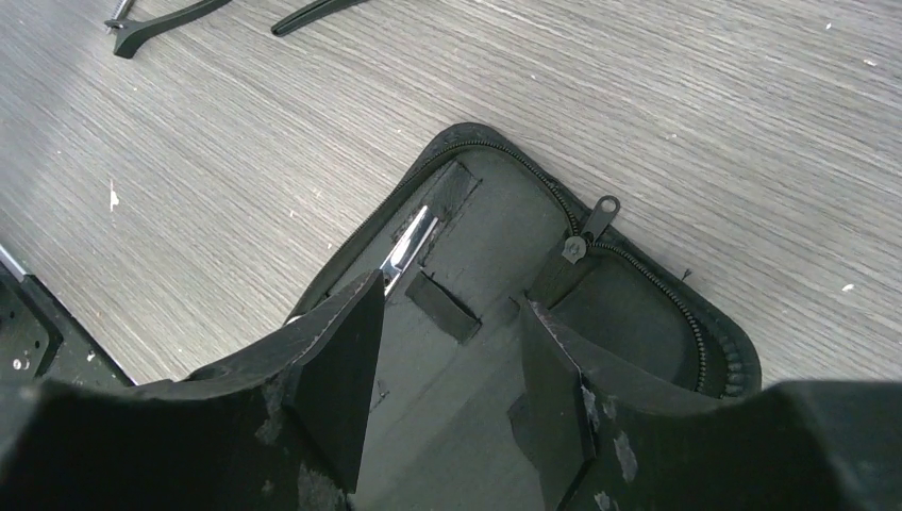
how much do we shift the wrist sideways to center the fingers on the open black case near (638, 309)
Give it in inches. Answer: 3.4 inches right
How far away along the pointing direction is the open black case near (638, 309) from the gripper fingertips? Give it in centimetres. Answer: ~3.2 centimetres
